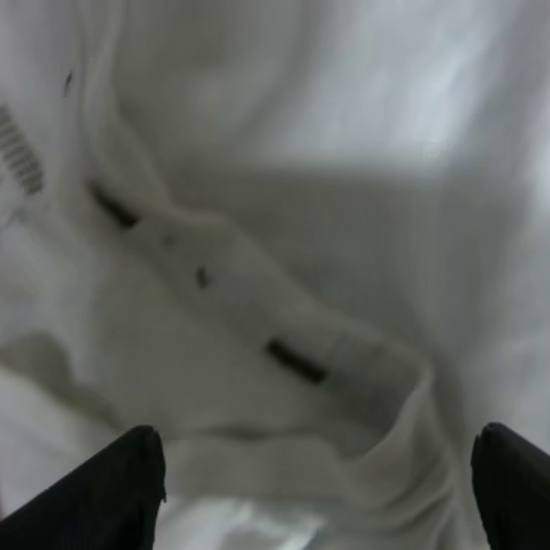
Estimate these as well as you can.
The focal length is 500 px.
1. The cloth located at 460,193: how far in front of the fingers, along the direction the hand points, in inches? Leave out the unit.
1.2
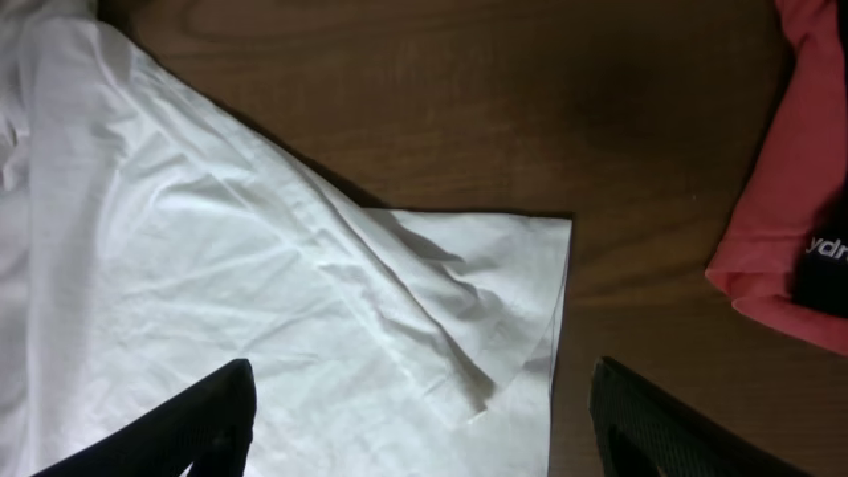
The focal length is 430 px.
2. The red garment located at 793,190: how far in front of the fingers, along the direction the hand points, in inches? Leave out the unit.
5.6
